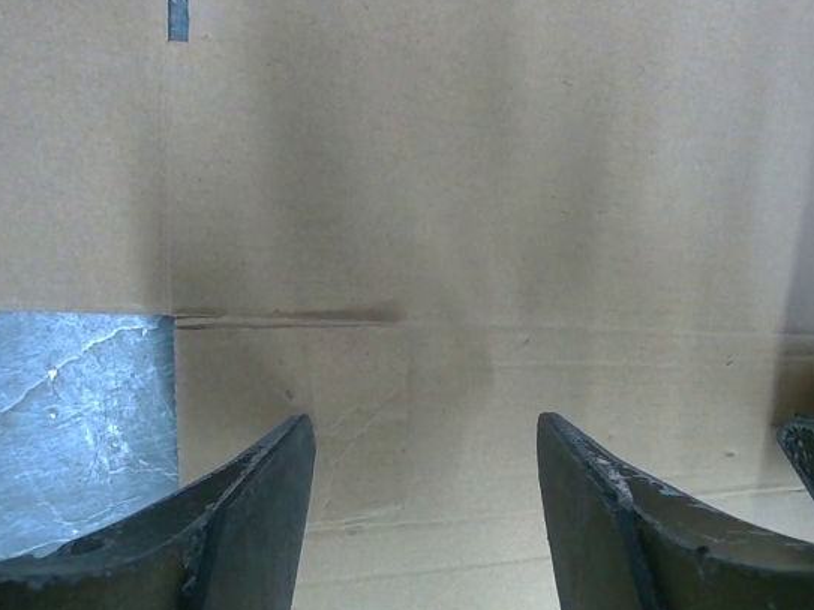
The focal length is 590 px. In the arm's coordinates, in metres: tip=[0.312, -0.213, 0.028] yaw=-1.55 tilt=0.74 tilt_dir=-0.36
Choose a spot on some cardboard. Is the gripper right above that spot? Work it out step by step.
Cardboard: pixel (424, 222)
Spot straight below the gripper: (400, 412)
Offset right in the image: about 0.007 m
Offset up in the image: about 0.052 m
Image right, in the arm's axes = (cos(yaw), sin(yaw)) = (cos(-1.55), sin(-1.55)) = (0.021, -1.000)
Image up, in the arm's axes = (-sin(yaw), cos(yaw)) = (1.000, 0.021)
Move = offset right * image right + offset up * image up = 0.007 * (0.021, -1.000) + 0.052 * (1.000, 0.021) = (0.052, -0.006) m
New position = tip + move = (0.312, -0.213) + (0.052, -0.006) = (0.364, -0.219) m
Length of the move = sqrt(0.052^2 + (-0.006)^2) = 0.052 m
Lined up (within 0.02 m)? 0.052 >= 0.02, so no
